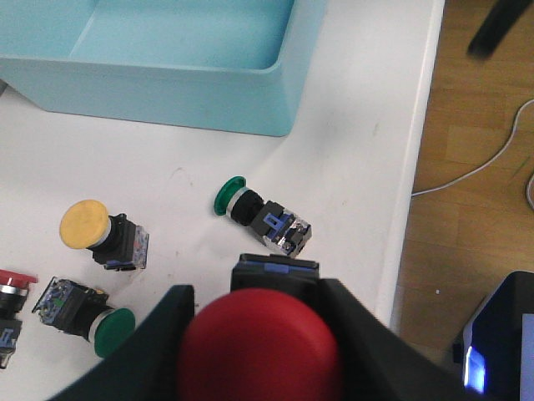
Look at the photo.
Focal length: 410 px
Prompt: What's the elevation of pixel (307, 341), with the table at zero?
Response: about 237 millimetres

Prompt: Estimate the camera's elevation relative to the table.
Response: about 325 millimetres

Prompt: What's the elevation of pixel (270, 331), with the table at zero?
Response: about 240 millimetres

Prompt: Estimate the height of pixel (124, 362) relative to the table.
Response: about 256 millimetres

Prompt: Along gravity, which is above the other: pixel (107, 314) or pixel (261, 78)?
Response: pixel (261, 78)

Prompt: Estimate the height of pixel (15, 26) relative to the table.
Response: about 68 millimetres

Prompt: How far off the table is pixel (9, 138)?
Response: about 0 millimetres

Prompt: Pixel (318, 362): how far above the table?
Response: about 237 millimetres

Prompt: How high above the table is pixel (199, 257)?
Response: about 0 millimetres

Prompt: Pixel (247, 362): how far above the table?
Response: about 240 millimetres

